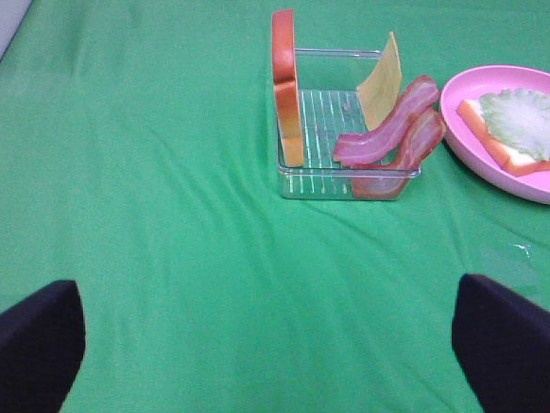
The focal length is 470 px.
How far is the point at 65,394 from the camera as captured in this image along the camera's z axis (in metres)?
0.112

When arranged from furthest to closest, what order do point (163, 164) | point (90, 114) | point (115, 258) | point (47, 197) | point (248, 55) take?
point (248, 55), point (90, 114), point (163, 164), point (47, 197), point (115, 258)

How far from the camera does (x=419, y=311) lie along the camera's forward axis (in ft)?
1.306

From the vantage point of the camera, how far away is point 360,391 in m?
0.355

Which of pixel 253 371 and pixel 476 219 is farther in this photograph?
pixel 476 219

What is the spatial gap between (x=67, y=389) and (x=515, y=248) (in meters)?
0.430

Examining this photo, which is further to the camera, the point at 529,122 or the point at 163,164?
the point at 529,122

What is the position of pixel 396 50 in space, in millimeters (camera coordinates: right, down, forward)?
(130, -167, 497)

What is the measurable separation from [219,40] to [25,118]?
0.264m

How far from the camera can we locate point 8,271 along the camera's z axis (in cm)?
39.4

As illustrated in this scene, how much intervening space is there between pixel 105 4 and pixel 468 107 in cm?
51.0

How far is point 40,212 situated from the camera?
0.433 m

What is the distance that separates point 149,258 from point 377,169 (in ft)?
0.737

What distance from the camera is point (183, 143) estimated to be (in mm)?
500

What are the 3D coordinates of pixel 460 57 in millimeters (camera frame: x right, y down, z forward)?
(252, -203, 634)

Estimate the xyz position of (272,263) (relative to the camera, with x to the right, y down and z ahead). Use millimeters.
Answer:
(-2, 50, 416)

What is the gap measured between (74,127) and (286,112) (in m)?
0.241

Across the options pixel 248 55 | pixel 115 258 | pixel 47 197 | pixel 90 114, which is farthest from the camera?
pixel 248 55

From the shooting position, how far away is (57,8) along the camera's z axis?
2.114 feet

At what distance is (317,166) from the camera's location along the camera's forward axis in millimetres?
490

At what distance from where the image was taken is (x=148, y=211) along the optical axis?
0.442 meters

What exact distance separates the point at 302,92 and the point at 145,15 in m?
0.265

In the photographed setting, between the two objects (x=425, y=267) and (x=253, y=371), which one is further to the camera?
(x=425, y=267)
